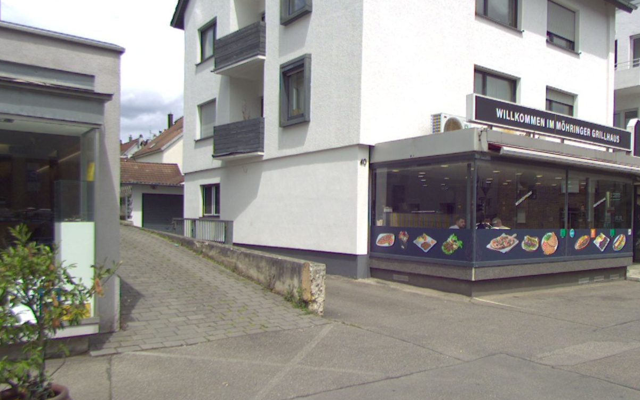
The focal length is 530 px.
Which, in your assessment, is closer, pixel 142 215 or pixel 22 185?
pixel 22 185

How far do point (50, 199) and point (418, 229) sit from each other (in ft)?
56.6

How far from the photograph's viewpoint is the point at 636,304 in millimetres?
9285

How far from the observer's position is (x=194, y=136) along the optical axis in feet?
65.3

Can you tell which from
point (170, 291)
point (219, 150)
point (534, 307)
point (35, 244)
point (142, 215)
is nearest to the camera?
point (35, 244)

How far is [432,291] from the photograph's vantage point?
10.3 metres

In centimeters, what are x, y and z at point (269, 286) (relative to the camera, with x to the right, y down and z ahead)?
(-79, 131, 829)

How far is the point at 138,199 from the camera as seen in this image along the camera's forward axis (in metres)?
26.8

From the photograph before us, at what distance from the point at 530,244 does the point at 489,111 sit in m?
2.82

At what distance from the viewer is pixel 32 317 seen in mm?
5219

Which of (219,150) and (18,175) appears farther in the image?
(219,150)

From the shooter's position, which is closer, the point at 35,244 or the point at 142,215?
the point at 35,244

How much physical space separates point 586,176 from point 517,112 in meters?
5.37

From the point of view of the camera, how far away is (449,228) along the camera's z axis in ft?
33.6

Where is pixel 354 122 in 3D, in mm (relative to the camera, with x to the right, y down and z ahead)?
(802, -1666, 11979)

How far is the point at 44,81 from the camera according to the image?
227 inches

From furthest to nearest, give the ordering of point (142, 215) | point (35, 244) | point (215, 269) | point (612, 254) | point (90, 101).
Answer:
point (142, 215) → point (612, 254) → point (215, 269) → point (90, 101) → point (35, 244)

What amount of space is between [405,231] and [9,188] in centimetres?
782

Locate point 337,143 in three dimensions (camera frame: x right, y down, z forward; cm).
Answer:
(41, -127, 1254)

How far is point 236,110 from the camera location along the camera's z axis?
17667 millimetres

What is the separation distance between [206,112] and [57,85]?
546 inches

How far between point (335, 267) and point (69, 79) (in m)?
7.97

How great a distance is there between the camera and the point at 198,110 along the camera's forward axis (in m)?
19.9
